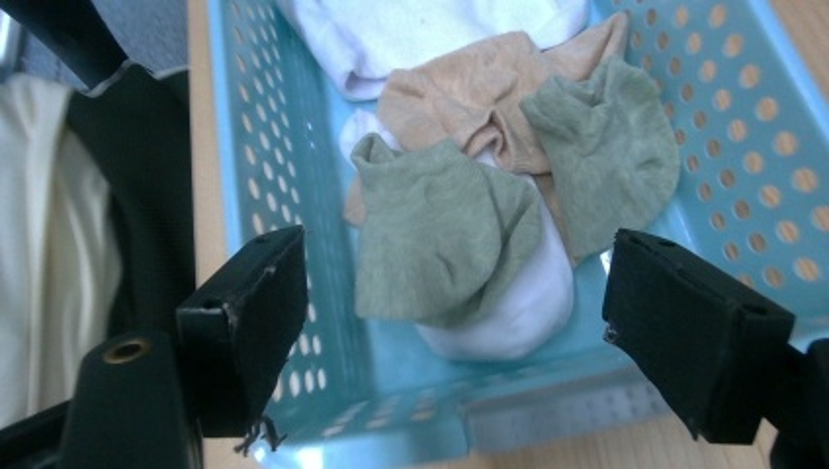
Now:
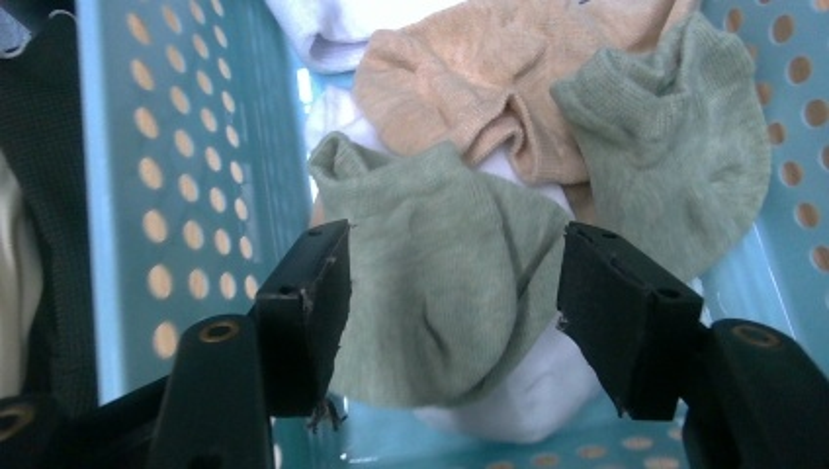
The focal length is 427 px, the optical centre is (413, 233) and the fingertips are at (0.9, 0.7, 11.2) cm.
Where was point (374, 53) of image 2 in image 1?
[392, 85]
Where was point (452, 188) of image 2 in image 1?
[454, 168]
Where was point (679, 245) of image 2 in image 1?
[615, 211]
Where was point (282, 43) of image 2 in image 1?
[321, 81]
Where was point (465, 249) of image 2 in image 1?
[464, 209]
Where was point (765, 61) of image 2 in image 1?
[667, 88]
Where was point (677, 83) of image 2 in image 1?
[602, 98]
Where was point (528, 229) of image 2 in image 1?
[508, 198]
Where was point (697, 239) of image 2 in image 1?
[629, 208]
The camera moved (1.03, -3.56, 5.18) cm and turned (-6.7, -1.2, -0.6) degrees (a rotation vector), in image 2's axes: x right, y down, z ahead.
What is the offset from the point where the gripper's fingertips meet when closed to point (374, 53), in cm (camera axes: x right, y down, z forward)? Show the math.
In image 1: (392, 85)
Lens distortion: small
Corrected for the turn = (392, 85) rotated by (6.7, 1.2, 0.6) degrees = (402, 26)
Parallax in x = 402 - 374 = 28 px
Pixels from centre = 402 - 413 = -11 px
Depth = (focal length × move right - pixels from centre × move ahead) / parallax = (427 × 1.03 - (-11) × 5.18) / 28 = (439.81 - (-56.98)) / 28 = 496.79 / 28 = 17.7 cm
Right of the camera = (x - centre x) × depth / focal length = (374 - 413) × 17.7 / 427 = -1.6 cm
Down from the camera = (y - centre y) × depth / focal length = (53 - 233) × 17.7 / 427 = -7.5 cm
From the fingertips = (right, down, depth) - fingertips = (-1.6, -7.5, 17.7) - (0.9, 0.7, 11.2) = (-2.5, -8.2, 6.5) cm
Would the fingertips close on that exact spot? no
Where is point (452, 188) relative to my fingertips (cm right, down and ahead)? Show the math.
In image 1: (454, 168)
Lens distortion: small
Corrected for the turn = (454, 168) rotated by (6.7, 1.2, 0.6) degrees = (465, 116)
Parallax in y = 116 - 188 = -72 px
Pixels from centre = 116 - 233 = -117 px
Depth = (focal length × move down - pixels from centre × move ahead) / parallax = (427 × (-3.56) - (-117) × 5.18) / (-72) = (-1520.12 - (-606.06)) / (-72) = -914.06 / (-72) = 12.7 cm
Right of the camera = (x - centre x) × depth / focal length = (452 - 413) × 12.7 / 427 = 1.2 cm
Down from the camera = (y - centre y) × depth / focal length = (188 - 233) × 12.7 / 427 = -1.3 cm
From the fingertips = (right, down, depth) - fingertips = (1.2, -1.3, 12.7) - (0.9, 0.7, 11.2) = (0.3, -2.0, 1.5) cm
Would the fingertips close on that exact spot? no
